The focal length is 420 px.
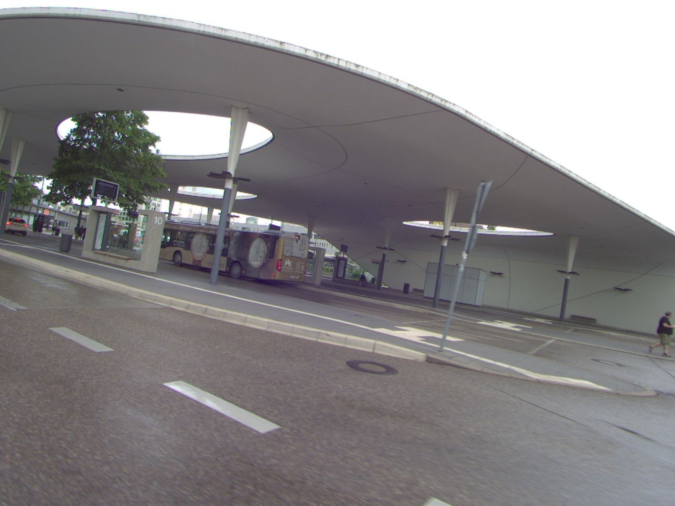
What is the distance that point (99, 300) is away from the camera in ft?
31.2

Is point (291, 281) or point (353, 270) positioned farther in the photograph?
point (353, 270)

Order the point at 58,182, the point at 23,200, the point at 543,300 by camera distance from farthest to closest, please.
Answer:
1. the point at 23,200
2. the point at 543,300
3. the point at 58,182

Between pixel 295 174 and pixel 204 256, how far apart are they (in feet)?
25.4

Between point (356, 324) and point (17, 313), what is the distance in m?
7.31

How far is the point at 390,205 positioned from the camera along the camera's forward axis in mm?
31989

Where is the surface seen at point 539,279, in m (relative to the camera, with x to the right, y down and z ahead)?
(20.39, 2.57, 42.84)

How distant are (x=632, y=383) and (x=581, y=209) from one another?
1865 centimetres

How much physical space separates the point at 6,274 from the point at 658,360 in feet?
70.8

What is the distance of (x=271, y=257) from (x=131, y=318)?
50.1 feet

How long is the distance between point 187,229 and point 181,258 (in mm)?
1962

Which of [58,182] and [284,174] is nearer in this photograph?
[58,182]

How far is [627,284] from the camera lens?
3882cm

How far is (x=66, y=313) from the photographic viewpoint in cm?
757

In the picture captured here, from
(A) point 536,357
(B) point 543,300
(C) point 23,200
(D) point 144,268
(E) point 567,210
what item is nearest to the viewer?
(A) point 536,357

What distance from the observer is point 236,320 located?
29.5ft

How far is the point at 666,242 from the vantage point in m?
31.2

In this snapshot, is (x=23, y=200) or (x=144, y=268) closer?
(x=144, y=268)

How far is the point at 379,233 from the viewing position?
50.4 meters

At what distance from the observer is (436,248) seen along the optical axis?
48.9 meters

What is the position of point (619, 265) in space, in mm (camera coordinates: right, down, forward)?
(25819, 1169, 39187)

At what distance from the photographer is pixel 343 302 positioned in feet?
66.6

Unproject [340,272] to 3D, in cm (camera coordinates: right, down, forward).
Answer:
(23, 194, 4336)
